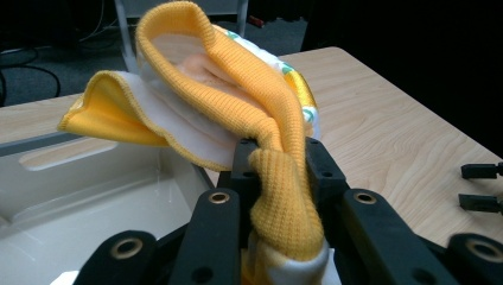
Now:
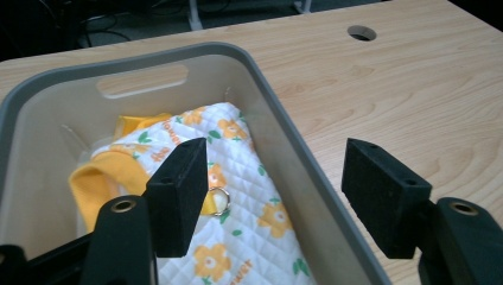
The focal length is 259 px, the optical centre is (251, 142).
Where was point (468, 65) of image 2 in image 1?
[363, 108]
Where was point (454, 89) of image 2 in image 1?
[354, 129]
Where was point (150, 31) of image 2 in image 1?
[78, 66]
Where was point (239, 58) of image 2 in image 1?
hidden
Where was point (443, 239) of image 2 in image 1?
on the gripper
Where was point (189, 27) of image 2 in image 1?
[123, 63]
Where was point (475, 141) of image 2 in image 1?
[370, 174]
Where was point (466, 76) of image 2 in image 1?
[362, 117]
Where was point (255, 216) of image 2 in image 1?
hidden
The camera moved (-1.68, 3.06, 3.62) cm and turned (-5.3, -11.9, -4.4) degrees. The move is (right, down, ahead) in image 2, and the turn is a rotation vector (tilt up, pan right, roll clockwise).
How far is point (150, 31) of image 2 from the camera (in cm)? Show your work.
Match in image 1: (78, 66)
Lens distortion: small
Corrected for the turn = (78, 66) rotated by (5.3, 11.9, 4.4) degrees = (150, 38)
Disparity in y = 38 - 31 = 7 px, too small to triangulate
Depth: about 155.6 cm
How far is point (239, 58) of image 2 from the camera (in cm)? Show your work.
Match in image 1: hidden, so can't triangulate
Depth: about 24.4 cm
